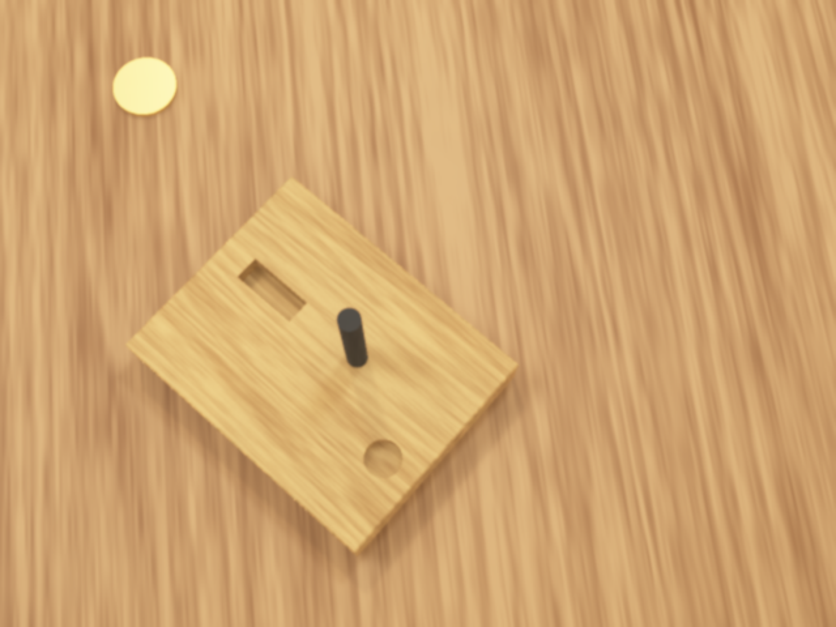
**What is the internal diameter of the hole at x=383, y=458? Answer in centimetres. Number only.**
1.2

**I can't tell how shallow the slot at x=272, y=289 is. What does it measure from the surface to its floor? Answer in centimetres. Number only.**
0.7

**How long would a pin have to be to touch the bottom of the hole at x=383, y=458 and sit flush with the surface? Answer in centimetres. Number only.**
0.4

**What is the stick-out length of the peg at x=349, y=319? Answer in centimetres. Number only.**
4.1

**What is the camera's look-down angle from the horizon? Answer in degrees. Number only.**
73

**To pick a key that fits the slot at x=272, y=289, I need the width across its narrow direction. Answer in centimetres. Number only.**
0.8

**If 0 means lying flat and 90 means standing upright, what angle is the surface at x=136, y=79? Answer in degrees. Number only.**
0

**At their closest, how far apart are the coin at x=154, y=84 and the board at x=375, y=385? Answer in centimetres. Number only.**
5.6

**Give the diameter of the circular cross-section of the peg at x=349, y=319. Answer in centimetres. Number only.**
0.7

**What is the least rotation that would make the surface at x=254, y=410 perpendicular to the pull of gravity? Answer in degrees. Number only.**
0

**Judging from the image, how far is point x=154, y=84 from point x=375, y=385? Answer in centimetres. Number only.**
13.6

